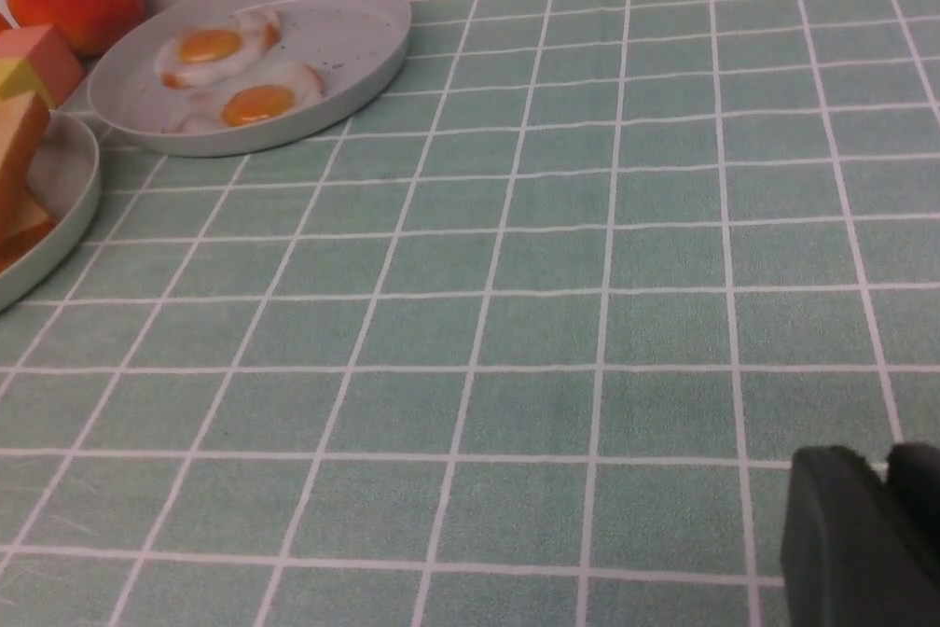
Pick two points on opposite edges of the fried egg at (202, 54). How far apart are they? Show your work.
True size ≈ 7.8 cm
Edges: (156, 70), (280, 29)
Size in pixels = √((280 − 156)² + (70 − 29)²) = 131 px
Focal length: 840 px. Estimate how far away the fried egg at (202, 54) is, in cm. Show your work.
Depth = focal length × true size / size in pixels = 840 × 7.8 / 131 = 50.0 cm
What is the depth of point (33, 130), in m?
0.42
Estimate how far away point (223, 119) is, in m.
0.46
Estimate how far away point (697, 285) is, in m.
0.33
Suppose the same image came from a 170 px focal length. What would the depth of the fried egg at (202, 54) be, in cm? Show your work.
Depth = focal length × true size / size in pixels = 170 × 7.8 / 131 = 10.1 cm
